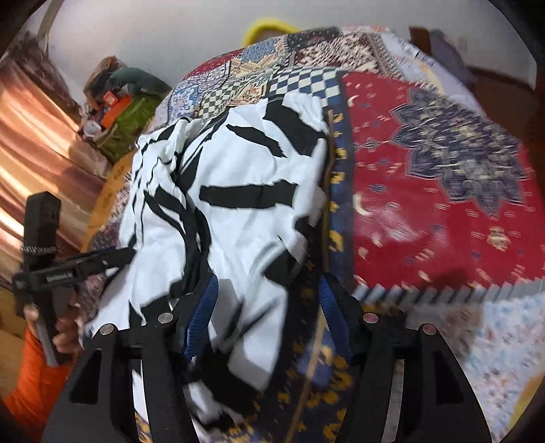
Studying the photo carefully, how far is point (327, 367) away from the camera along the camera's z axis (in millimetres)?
102

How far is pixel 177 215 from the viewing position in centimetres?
15.3

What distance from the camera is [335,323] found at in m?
0.081

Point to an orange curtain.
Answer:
(34,153)

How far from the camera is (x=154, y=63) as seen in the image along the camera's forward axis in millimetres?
1040

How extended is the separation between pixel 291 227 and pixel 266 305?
40mm

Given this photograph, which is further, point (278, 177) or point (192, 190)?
point (192, 190)

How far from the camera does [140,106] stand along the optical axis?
117.7 cm

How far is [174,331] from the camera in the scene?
0.071 m

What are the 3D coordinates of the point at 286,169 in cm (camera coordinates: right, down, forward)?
(1.2, -3.3, 11.9)

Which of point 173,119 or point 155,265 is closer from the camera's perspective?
point 155,265

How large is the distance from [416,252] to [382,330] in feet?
0.161

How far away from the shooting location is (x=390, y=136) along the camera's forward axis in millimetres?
119

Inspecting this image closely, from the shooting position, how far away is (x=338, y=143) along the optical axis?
0.476 ft

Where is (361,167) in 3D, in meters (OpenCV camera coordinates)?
(0.063, -0.039, 0.125)

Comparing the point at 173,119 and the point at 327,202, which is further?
the point at 173,119

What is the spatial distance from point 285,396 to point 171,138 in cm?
23.0

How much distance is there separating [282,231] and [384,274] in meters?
0.060
